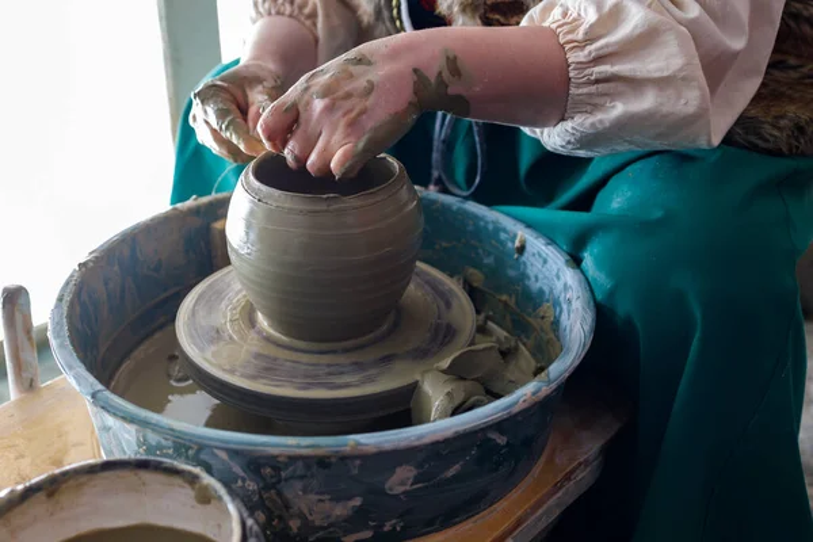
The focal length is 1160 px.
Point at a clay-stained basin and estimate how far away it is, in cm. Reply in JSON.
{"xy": [329, 464], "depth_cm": 91.8}
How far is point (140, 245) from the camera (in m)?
1.243
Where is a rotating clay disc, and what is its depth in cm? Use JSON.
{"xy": [320, 366], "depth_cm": 108.9}
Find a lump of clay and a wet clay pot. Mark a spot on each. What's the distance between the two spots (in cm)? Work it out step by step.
Lump of clay: at (488, 369), depth: about 110.7 cm
Wet clay pot: at (324, 247), depth: about 103.0 cm
Difference in the image plane: about 18.9 cm
Depth difference = 110.7 - 103.0 = 7.7 cm
Distance = sqrt(difference in the image plane^2 + depth difference^2) = sqrt(18.9^2 + 7.7^2) = 20.4 cm
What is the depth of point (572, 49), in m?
1.038
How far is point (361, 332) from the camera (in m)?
1.108
